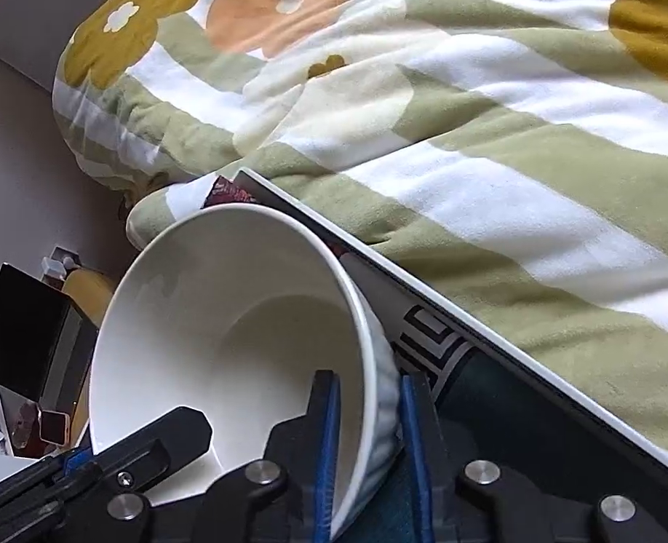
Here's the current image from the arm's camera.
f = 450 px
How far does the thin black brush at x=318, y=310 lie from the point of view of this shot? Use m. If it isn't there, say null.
null
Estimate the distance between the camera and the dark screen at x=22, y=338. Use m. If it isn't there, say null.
Approximately 0.838 m
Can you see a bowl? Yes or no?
Yes
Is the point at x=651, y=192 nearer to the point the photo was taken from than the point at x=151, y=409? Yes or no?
No
